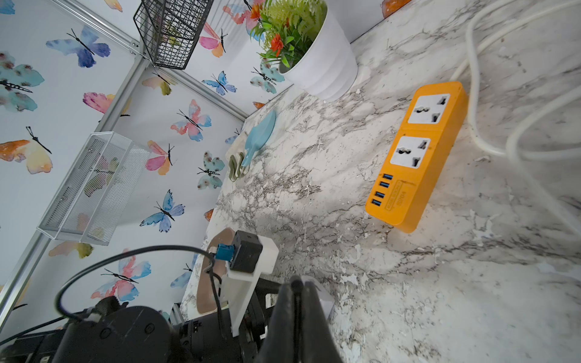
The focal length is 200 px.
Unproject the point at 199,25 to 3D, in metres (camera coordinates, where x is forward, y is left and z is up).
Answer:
(0.433, 0.198, 0.309)

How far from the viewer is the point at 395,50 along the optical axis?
13.32 inches

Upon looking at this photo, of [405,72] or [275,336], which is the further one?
[405,72]

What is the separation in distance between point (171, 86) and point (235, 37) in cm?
35.5

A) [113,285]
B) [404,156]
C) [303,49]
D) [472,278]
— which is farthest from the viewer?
[113,285]

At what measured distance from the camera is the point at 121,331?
135mm

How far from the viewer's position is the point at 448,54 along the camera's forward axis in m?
0.266

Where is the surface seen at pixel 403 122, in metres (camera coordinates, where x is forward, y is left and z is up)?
(0.243, -0.133, 0.064)

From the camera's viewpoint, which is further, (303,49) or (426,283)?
(303,49)

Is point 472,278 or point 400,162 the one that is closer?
point 472,278

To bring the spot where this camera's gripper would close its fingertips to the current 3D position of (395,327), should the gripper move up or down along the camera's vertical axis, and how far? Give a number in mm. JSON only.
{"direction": "down", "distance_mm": 87}

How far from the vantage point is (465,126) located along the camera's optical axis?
22.0 centimetres

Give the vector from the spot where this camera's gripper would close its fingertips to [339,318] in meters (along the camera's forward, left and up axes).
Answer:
(0.154, -0.058, -0.108)

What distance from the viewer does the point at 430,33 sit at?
29.9 cm

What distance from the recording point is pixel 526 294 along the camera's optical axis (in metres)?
0.150

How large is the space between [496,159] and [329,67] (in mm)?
259

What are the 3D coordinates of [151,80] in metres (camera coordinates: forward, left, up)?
(0.720, 0.500, 0.330)

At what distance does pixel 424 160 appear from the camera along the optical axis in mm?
209

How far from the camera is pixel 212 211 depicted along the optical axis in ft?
2.708

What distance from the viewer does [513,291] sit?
0.154 metres

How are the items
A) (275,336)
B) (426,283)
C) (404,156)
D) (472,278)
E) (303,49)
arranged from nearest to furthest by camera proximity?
1. (275,336)
2. (472,278)
3. (426,283)
4. (404,156)
5. (303,49)

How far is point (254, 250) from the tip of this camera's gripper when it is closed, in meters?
0.103

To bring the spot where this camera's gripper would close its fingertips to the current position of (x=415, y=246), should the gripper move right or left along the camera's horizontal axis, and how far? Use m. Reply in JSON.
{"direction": "right", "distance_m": 0.130}

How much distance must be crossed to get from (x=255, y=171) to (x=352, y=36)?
400mm

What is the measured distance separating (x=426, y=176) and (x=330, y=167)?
16.7 cm

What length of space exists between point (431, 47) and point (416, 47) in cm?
2.7

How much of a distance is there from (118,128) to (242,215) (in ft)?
1.672
